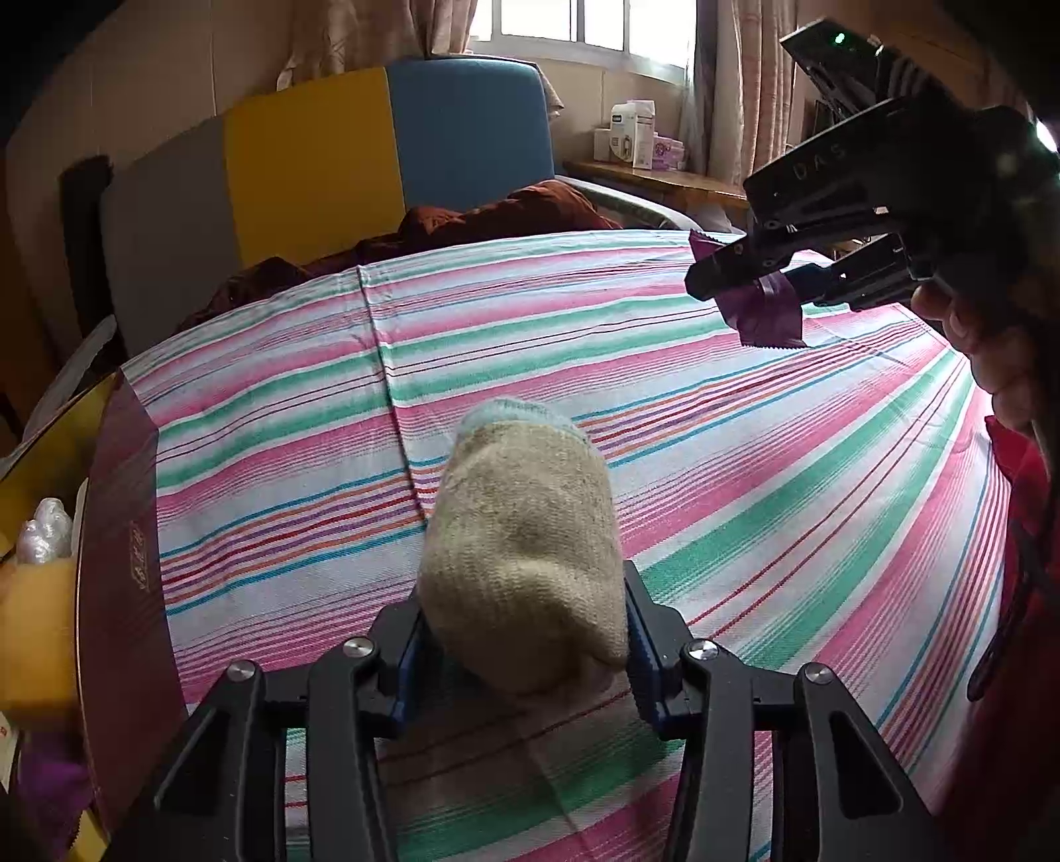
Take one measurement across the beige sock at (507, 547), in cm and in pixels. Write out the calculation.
Physical size: about 4.6 cm
Edges: (423, 554), (618, 540)
Size in the image = sqrt((618 - 423)^2 + (554 - 540)^2) = 196 px
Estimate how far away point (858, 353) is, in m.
0.261
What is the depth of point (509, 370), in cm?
21.3
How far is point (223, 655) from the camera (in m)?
0.099
